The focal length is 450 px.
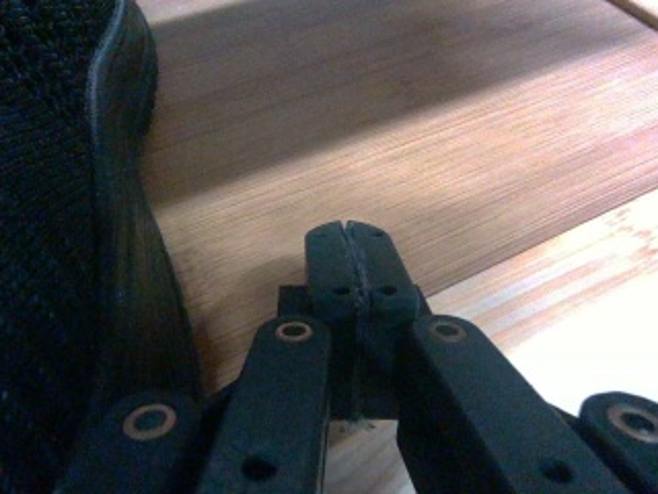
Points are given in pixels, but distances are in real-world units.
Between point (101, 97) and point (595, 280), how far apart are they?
0.129 meters

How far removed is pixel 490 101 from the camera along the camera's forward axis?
15.8cm

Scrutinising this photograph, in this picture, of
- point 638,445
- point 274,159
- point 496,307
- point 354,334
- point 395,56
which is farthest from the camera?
point 395,56

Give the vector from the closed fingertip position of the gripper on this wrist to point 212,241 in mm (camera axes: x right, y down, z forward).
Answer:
(-35, -9, 9)

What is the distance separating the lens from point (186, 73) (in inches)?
6.42

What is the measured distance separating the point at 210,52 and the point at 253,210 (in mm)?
81

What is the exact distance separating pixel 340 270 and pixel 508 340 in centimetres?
5.4

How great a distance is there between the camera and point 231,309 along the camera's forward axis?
0.112m

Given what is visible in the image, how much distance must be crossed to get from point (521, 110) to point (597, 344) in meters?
0.082

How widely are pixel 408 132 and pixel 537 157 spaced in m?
0.041

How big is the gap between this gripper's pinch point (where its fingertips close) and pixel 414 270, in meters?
0.021

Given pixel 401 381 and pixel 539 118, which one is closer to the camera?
pixel 401 381

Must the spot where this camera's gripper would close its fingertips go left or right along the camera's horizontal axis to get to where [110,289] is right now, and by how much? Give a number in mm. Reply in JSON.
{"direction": "left", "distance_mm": 43}

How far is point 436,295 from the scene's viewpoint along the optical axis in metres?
0.117

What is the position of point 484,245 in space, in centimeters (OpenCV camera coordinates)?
(4.2, 0.0, 12.5)

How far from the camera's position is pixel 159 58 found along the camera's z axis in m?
0.168

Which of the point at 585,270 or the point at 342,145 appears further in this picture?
the point at 342,145

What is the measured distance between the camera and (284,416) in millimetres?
52

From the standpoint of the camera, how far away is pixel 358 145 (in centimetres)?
14.5

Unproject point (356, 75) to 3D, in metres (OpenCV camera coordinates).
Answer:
(0.010, -0.063, 0.164)

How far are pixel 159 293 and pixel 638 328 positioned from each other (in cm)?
11.7

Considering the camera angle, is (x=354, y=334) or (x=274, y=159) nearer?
(x=354, y=334)

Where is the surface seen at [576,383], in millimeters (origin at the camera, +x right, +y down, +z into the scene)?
(58, 32, 108)

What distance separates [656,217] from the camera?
0.130m

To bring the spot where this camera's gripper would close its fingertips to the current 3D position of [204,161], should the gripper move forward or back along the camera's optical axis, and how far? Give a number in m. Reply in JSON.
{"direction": "forward", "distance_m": 0.025}

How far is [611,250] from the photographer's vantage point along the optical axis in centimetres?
12.3

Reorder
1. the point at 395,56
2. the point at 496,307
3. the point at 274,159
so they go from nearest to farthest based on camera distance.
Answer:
1. the point at 496,307
2. the point at 274,159
3. the point at 395,56
